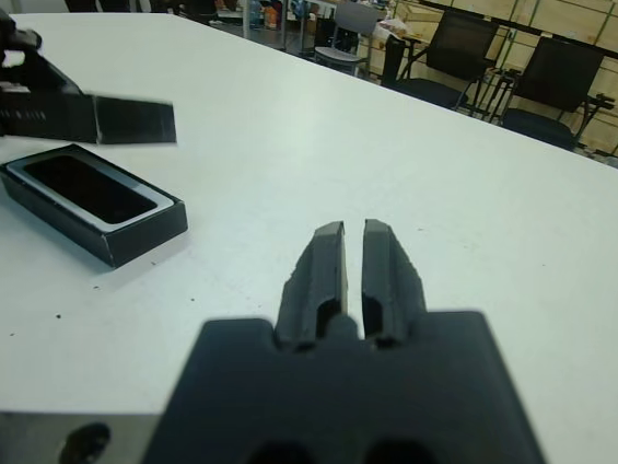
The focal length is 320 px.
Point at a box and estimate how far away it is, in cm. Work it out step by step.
Pixel: (112, 190)
Edge pixels: (13, 161), (163, 242)
Span in the image = √((163 - 13)² + (242 - 161)²) = 170 px
True span ≈ 10.6 cm
Depth = focal length × true span / span in the image = 320 × 10.6 / 170 = 20.0 cm
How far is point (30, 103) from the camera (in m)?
0.191
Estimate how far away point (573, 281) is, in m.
0.250
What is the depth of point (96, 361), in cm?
13.5
